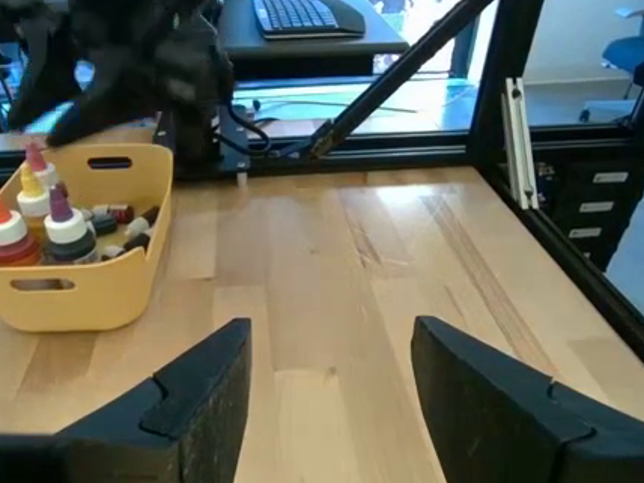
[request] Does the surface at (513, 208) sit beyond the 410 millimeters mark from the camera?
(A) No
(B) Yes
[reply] B
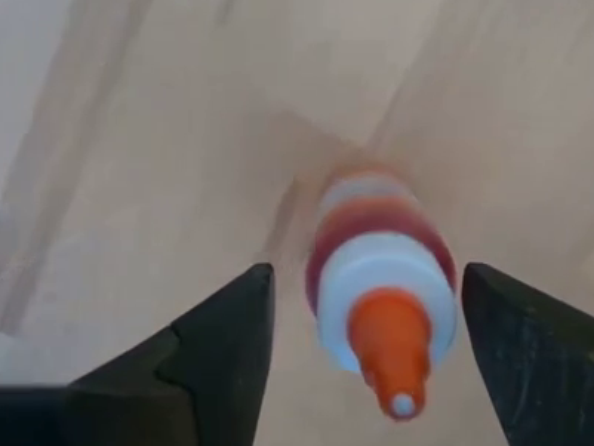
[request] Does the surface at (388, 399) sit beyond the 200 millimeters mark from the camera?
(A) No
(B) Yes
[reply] A
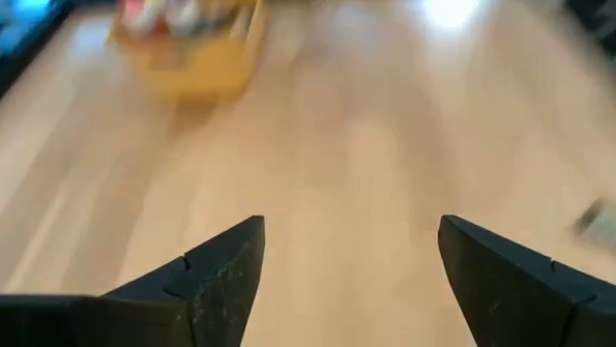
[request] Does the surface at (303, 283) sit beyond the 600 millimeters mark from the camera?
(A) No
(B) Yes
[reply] A
